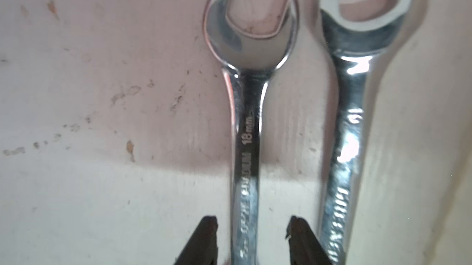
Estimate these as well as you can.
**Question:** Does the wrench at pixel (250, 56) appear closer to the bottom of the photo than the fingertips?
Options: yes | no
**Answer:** no

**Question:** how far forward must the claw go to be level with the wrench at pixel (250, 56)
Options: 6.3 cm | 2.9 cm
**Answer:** 2.9 cm

